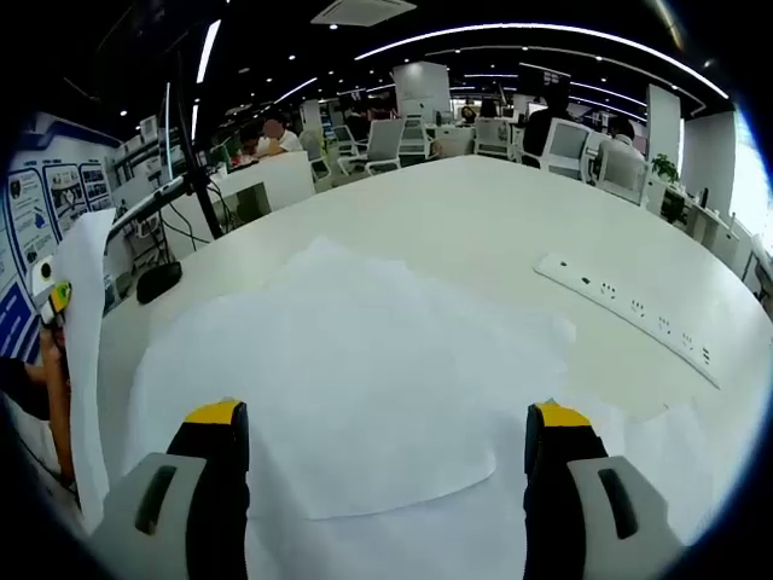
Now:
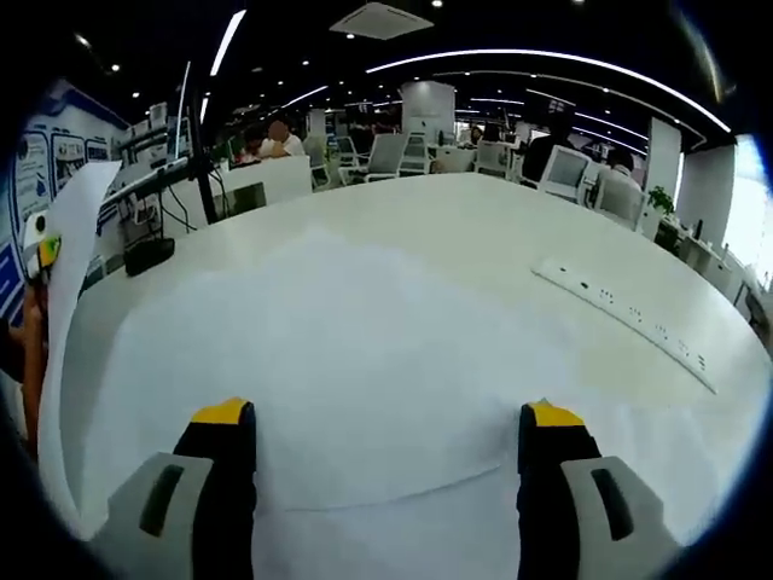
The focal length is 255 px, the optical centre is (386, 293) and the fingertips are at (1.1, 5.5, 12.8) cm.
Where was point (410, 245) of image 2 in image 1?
[411, 250]
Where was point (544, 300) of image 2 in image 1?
[544, 299]
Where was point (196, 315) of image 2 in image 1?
[210, 344]
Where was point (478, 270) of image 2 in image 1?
[479, 272]
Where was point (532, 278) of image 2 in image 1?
[533, 276]
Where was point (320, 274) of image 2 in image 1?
[325, 292]
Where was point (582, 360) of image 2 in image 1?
[580, 364]
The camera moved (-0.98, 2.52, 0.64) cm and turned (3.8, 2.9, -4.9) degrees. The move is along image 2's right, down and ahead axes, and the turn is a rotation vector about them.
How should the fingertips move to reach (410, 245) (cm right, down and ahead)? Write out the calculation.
Same point in image 1: (411, 250)
Lens distortion: small
Corrected for the turn = (411, 250) rotated by (-3.8, -2.9, 4.9) degrees = (401, 269)
Parallax in y = 269 - 245 = 24 px
Pixels from centre = 269 - 293 = -24 px
Depth = (focal length * move down - pixels from centre * move ahead) / parallax = (255 * 2.52 - (-24) * 0.64) / 24 = (642.6 - (-15.36)) / 24 = 657.96 / 24 = 27.4 cm
Right of the camera = (x - centre x) * depth / focal length = (410 - 386) * 27.4 / 255 = 2.6 cm
Down from the camera = (y - centre y) * depth / focal length = (245 - 293) * 27.4 / 255 = -5.2 cm
Offset = (right, down, depth) - fingertips = (2.6, -5.2, 27.4) - (1.1, 5.5, 12.8) = (1.5, -10.7, 14.6) cm
Between the fingers? no
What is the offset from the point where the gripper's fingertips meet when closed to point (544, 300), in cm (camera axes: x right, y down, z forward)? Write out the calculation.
Same point in image 1: (544, 299)
Lens distortion: too large to triangulate
Estimated depth ≈ 19.1 cm
Right of the camera ≈ 13.7 cm
Down from the camera ≈ 0.6 cm
Offset = (right, down, depth) - fingertips = (13.7, 0.6, 19.1) - (1.1, 5.5, 12.8) = (12.6, -4.9, 6.3) cm
Between the fingers? no
